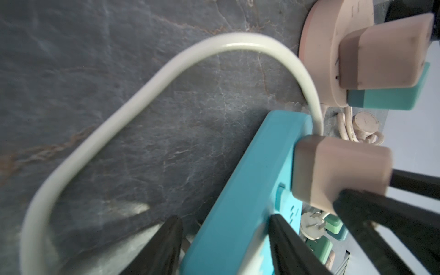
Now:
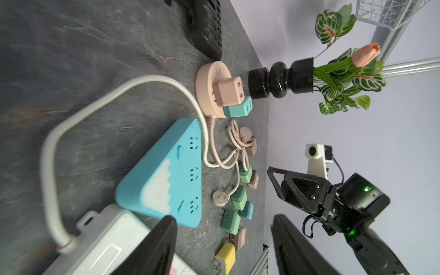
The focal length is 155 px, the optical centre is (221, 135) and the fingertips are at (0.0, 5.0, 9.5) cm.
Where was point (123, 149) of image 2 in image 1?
[176, 189]
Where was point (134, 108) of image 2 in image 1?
[192, 115]
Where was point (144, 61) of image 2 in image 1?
[210, 9]
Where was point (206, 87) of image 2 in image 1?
[327, 50]
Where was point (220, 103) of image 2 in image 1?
[350, 83]
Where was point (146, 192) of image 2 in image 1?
out of view
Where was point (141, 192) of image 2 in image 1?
out of view
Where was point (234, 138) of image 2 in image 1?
[347, 136]
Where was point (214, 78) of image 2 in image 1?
[347, 28]
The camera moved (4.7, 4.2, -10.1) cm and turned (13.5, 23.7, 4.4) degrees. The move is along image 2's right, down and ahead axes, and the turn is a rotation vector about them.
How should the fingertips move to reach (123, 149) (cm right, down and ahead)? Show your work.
Match in image 1: (176, 189)
Lens distortion: small
With the camera's turn undone = (176, 189) rotated by (-13.5, -23.7, -4.4) degrees = (85, 266)
Shift in y = 266 − 149 = 117 px
Pixels from centre = 266 − 135 = 131 px
Depth = (focal length × move down − pixels from centre × move ahead) ÷ shift = (155 × 4.2 − 131 × (-10.1)) ÷ 117 = (651 − (-1323.1)) ÷ 117 = 1974.1 ÷ 117 = 16.9 cm
Right of the camera = (x − centre x) × depth ÷ focal length = (123 − 221) × 16.9 ÷ 155 = -10.7 cm
Down from the camera = (y − centre y) × depth ÷ focal length = (149 − 135) × 16.9 ÷ 155 = 1.5 cm
From the fingertips = (right, down, depth) − fingertips = (-10.7, 1.5, 16.9) − (0.0, 5.0, 9.5) = (-10.7, -3.5, 7.4) cm
Between the fingers? no
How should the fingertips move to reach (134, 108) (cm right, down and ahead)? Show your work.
Match in image 1: (192, 115)
Lens distortion: small
With the camera's turn undone = (192, 115) rotated by (-13.5, -23.7, -4.4) degrees = (115, 157)
Shift in y = 157 − 108 = 49 px
Pixels from centre = 157 − 135 = 22 px
Depth = (focal length × move down − pixels from centre × move ahead) ÷ shift = (155 × 4.2 − 22 × (-10.1)) ÷ 49 = (651 − (-222.2)) ÷ 49 = 873.2 ÷ 49 = 17.8 cm
Right of the camera ≈ -10.1 cm
Down from the camera ≈ -2.9 cm
From the fingertips = (right, down, depth) − fingertips = (-10.1, -2.9, 17.8) − (0.0, 5.0, 9.5) = (-10.1, -7.9, 8.3) cm
Between the fingers? no
